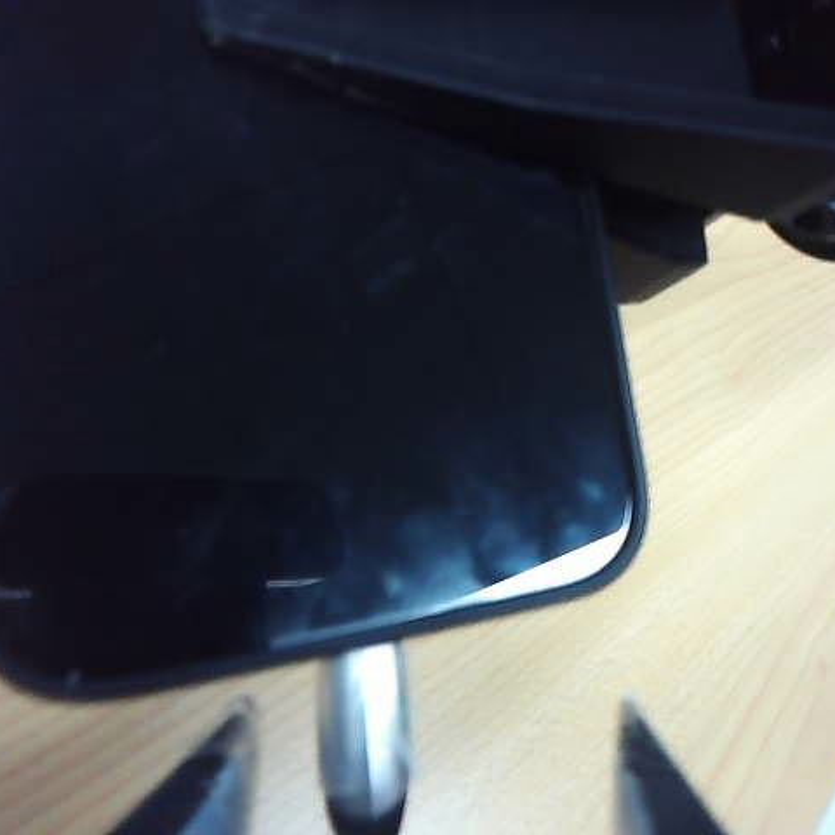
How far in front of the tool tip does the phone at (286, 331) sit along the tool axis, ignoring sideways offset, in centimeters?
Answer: 2.2
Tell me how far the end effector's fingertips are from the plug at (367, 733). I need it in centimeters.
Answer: 0.8
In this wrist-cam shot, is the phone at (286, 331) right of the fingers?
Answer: no
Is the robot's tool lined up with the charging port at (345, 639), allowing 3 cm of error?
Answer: yes
